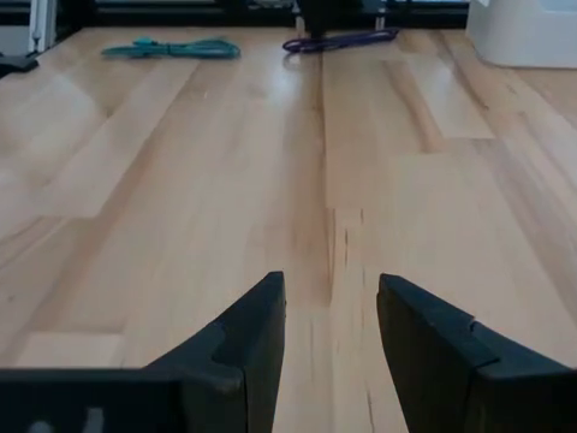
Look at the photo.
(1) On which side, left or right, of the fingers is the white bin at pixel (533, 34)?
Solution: Right.
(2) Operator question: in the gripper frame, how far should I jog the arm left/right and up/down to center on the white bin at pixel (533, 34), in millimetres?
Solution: 227 millimetres to the right; 93 millimetres up.
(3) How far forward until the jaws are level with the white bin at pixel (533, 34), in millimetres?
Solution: 339 millimetres.
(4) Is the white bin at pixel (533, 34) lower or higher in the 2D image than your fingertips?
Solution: Higher.
